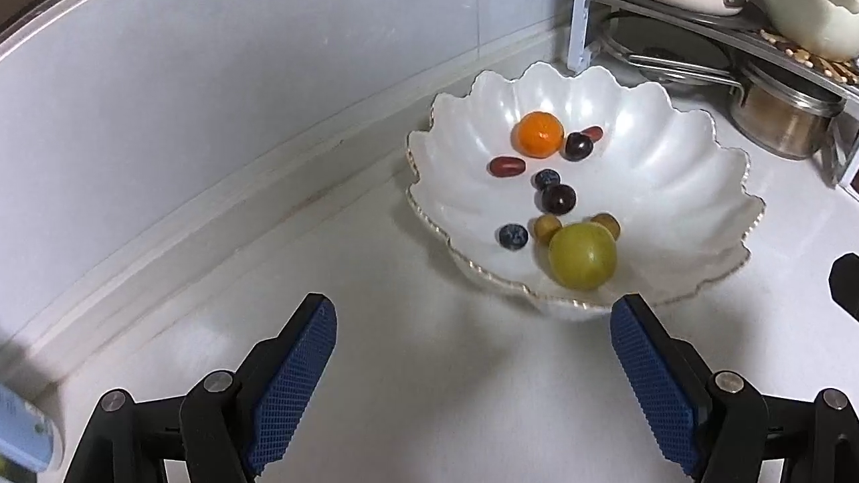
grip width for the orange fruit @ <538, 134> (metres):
0.046
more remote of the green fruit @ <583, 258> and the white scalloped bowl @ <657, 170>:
white scalloped bowl
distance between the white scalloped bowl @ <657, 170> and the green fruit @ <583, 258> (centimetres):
16.3
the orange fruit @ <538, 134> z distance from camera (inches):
14.6
